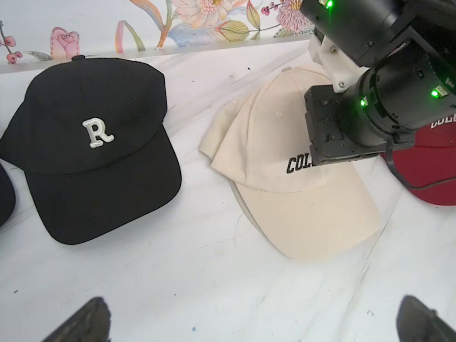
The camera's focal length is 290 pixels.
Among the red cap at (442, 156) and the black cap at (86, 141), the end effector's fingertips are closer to the black cap.
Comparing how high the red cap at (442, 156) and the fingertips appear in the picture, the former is higher.
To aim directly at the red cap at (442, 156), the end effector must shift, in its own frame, down.
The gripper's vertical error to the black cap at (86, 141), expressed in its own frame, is 5.8 cm down.
